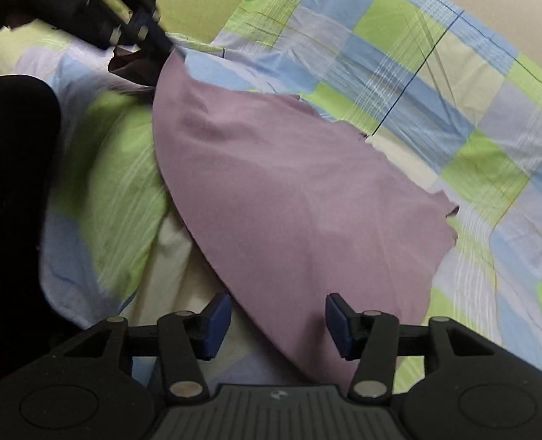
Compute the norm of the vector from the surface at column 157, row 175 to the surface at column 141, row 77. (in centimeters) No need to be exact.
9cm
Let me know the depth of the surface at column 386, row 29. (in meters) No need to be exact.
0.58m
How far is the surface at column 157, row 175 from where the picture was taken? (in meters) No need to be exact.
0.22m
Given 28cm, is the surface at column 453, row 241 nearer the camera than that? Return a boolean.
False
